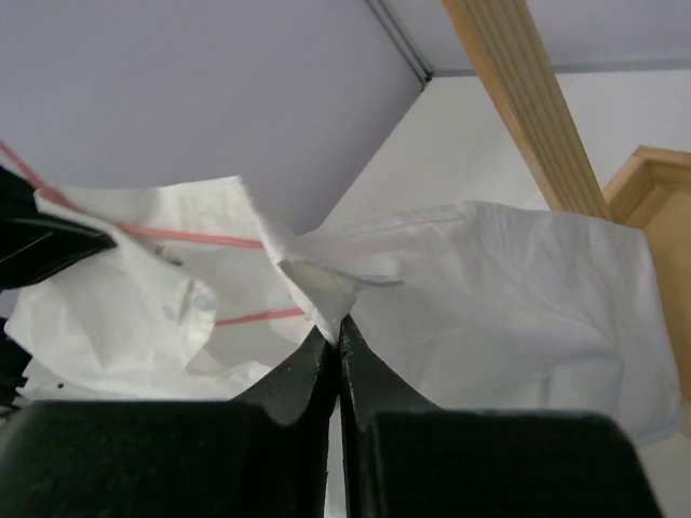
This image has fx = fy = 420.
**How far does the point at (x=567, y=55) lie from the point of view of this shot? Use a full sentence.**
From the viewpoint of this photo, the point at (x=567, y=55) is 0.668 m away.

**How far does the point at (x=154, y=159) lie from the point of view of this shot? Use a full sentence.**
From the viewpoint of this photo, the point at (x=154, y=159) is 0.746 m away.

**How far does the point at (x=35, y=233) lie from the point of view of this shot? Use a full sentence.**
From the viewpoint of this photo, the point at (x=35, y=233) is 0.262 m away.

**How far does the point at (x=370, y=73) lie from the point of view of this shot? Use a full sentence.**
From the viewpoint of this photo, the point at (x=370, y=73) is 0.902 m away.

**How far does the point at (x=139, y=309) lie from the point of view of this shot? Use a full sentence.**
From the viewpoint of this photo, the point at (x=139, y=309) is 0.277 m away.

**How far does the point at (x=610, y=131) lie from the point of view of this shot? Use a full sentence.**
From the viewpoint of this photo, the point at (x=610, y=131) is 0.553 m away.

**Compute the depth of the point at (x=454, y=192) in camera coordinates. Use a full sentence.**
The point at (x=454, y=192) is at a depth of 0.677 m.

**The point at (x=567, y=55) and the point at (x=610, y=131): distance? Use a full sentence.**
Taking depth into account, the point at (x=567, y=55) and the point at (x=610, y=131) are 0.195 m apart.

